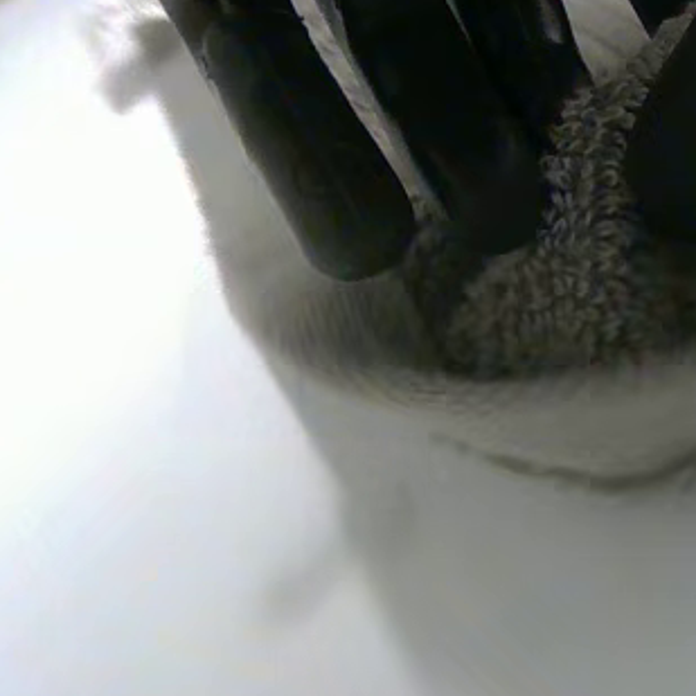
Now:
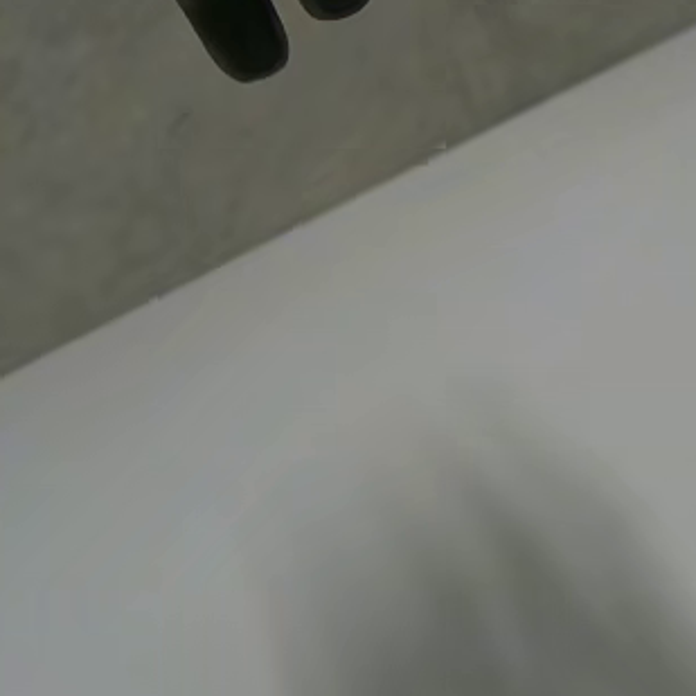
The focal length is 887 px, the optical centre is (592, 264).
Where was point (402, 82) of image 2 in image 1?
out of view
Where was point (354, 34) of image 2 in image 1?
out of view
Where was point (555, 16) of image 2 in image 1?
out of view
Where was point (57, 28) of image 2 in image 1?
out of view
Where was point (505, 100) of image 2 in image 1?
out of view
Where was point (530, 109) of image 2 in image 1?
out of view
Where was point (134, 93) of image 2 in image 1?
out of view
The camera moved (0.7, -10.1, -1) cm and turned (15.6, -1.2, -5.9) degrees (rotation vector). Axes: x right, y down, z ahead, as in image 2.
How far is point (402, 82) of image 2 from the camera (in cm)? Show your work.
Match in image 1: out of view, so can't triangulate
Depth by eye ~ 66.2 cm
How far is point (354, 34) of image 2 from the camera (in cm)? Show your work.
Match in image 1: out of view, so can't triangulate
Depth by eye ~ 63.7 cm
